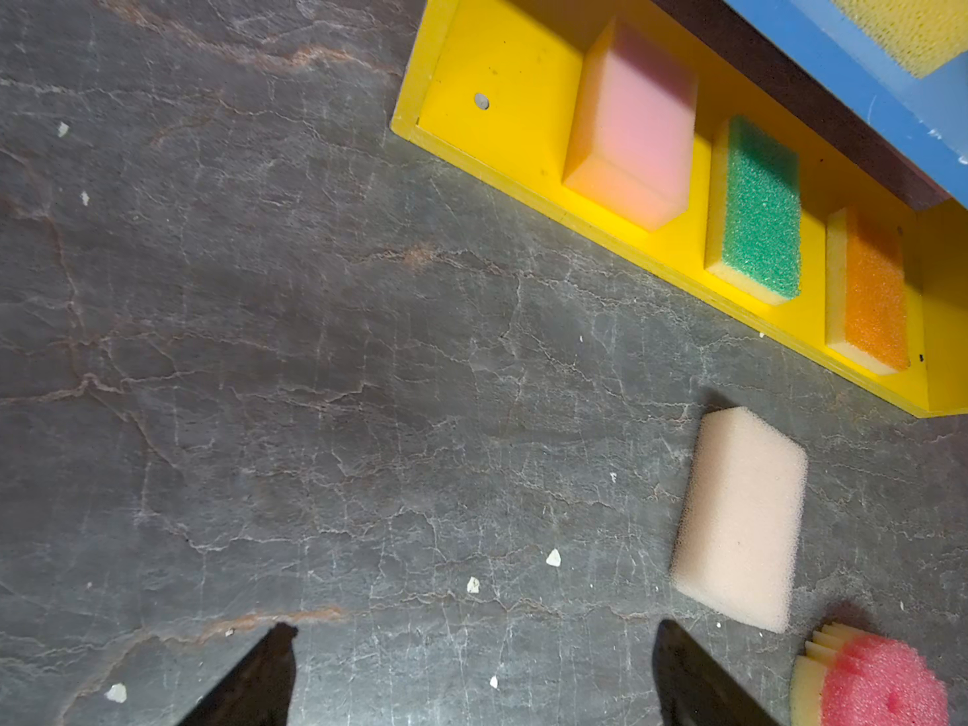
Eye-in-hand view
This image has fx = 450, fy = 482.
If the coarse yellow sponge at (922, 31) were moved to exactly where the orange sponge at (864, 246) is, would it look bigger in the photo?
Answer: no
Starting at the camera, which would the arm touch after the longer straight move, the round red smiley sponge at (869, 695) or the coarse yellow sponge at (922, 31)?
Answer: the round red smiley sponge
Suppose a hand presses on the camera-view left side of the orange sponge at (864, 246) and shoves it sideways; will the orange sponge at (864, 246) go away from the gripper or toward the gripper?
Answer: away from the gripper
